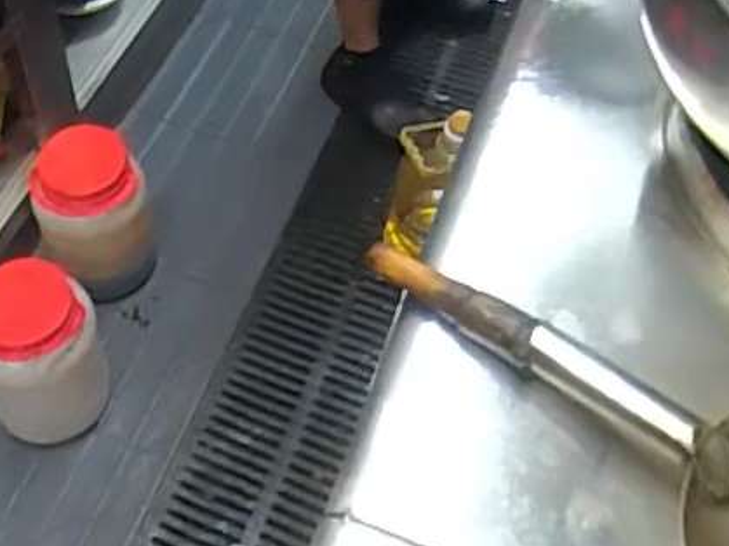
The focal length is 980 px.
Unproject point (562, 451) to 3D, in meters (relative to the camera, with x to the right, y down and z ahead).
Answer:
(0.123, 0.111, 0.685)

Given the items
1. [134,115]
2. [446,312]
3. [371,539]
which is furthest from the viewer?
[134,115]

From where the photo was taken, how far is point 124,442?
5.045ft

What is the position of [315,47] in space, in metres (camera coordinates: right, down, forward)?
(-0.101, -0.458, 1.965)

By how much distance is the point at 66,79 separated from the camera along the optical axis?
1.574 m

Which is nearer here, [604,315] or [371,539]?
[371,539]

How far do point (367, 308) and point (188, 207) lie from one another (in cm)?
40.1

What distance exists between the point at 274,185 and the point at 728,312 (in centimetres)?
122.2

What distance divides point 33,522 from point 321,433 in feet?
1.456

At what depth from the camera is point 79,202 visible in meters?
1.433

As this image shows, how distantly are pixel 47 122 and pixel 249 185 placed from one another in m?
0.466

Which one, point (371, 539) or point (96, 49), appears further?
point (96, 49)

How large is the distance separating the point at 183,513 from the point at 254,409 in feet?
0.659

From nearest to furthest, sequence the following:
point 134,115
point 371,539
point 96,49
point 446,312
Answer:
1. point 371,539
2. point 446,312
3. point 96,49
4. point 134,115

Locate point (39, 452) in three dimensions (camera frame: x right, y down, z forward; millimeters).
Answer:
(-495, 270, 1492)

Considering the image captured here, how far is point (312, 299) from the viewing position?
1.730m

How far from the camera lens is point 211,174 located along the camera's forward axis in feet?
6.217

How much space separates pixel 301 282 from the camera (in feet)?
5.780

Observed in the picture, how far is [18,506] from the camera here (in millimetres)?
1458

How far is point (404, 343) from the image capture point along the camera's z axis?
72.3 centimetres

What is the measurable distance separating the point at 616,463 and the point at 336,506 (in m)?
0.185

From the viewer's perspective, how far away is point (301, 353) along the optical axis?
1.672m
